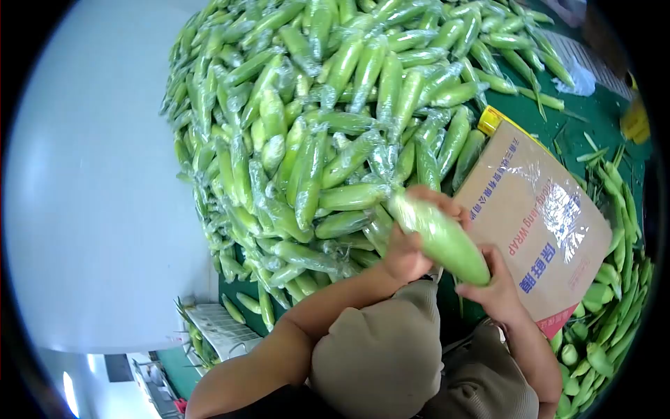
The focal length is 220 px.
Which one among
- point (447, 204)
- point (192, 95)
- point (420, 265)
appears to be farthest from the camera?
point (192, 95)

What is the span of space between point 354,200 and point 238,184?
349 mm

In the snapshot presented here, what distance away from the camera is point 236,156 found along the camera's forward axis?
21.71 inches

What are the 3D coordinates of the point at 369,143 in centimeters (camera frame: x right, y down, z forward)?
(7.5, -13.4, 41.6)

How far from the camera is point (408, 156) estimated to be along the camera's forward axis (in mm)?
536

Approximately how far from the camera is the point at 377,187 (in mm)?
415

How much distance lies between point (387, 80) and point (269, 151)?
327 mm

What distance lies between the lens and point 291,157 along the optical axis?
20.86 inches

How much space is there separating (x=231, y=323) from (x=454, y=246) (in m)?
1.104

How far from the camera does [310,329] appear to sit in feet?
1.015

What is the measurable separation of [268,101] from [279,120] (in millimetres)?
55

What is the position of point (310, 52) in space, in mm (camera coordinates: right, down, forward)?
(-55, -387, 423)

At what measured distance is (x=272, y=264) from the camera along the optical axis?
1.976 feet

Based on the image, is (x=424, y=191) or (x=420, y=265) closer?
(x=424, y=191)

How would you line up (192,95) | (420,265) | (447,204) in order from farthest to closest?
(192,95) → (420,265) → (447,204)

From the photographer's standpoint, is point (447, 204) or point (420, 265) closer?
point (447, 204)

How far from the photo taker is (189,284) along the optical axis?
4.022ft

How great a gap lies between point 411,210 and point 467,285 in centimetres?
15.1

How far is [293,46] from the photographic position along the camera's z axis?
41.4 cm

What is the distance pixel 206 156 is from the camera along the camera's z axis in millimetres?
712

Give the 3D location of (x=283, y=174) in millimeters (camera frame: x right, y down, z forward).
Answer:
(-132, -94, 562)

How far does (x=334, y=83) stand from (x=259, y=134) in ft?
0.817
